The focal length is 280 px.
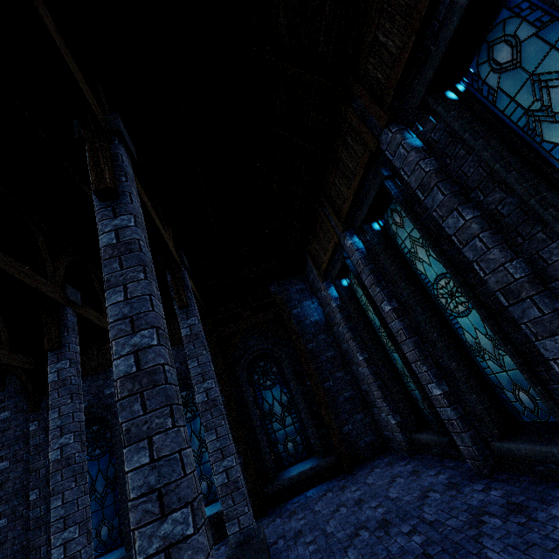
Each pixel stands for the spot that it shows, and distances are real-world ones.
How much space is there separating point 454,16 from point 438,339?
4.92 metres

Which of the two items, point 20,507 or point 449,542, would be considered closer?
point 449,542

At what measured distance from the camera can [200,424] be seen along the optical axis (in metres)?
9.72

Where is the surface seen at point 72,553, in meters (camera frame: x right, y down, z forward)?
(-3.75, 4.97, 5.07)

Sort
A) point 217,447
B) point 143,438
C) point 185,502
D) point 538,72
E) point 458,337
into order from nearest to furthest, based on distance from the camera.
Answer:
1. point 185,502
2. point 143,438
3. point 538,72
4. point 458,337
5. point 217,447

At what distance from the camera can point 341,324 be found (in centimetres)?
962

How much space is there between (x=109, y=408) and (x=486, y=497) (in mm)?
10395

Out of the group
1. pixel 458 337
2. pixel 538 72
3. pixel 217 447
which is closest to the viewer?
pixel 538 72

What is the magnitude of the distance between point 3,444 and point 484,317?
1361 centimetres

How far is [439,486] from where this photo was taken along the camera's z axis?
5473 millimetres

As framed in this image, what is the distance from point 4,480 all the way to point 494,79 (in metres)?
14.8

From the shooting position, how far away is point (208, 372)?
6594mm

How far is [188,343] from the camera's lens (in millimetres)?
6875

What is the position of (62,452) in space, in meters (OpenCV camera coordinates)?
(-4.48, 3.56, 5.77)

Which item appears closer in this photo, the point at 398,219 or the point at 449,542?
the point at 449,542

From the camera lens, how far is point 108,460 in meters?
9.14

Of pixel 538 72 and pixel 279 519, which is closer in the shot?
pixel 538 72

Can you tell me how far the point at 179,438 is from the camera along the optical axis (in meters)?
2.60

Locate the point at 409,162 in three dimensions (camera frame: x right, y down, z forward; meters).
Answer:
(2.10, -1.91, 4.54)

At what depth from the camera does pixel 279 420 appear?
32.4 feet

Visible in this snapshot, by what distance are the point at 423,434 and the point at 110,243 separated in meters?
8.09

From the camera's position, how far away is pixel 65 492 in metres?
5.48

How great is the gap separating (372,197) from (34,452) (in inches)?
487
